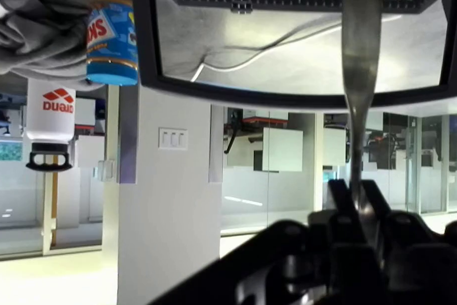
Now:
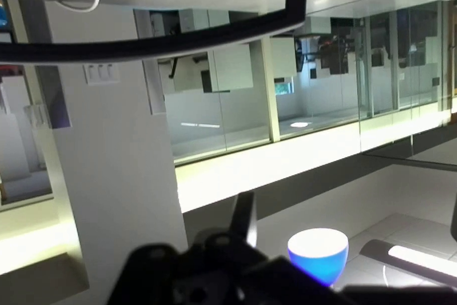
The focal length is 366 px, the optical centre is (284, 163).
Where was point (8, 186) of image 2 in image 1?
[59, 233]
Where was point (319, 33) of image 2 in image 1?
[371, 129]
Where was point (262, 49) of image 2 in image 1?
[314, 137]
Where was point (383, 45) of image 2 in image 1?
[434, 147]
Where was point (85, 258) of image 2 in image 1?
out of view
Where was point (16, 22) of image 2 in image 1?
[113, 89]
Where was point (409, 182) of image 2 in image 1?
out of view
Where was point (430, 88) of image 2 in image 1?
out of view
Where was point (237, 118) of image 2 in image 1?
[282, 199]
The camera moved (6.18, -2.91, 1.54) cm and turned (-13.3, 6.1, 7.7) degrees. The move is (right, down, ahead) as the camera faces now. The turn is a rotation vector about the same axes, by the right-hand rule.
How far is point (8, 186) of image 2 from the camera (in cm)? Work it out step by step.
Same point in image 1: (59, 233)
Lens distortion: small
Without the rotation = (59, 233) rotated by (13.3, -6.1, -7.7) degrees = (15, 183)
Parallax in x = 15 − 8 = 7 px, too small to triangulate
Estimated depth ≈ 371.4 cm
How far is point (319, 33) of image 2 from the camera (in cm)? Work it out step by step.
Same point in image 1: (371, 129)
Lens distortion: small
Without the rotation = (371, 129) rotated by (13.3, -6.1, -7.7) degrees = (323, 32)
Parallax in x = 323 − 319 = 4 px, too small to triangulate
Estimated depth ≈ 515.0 cm
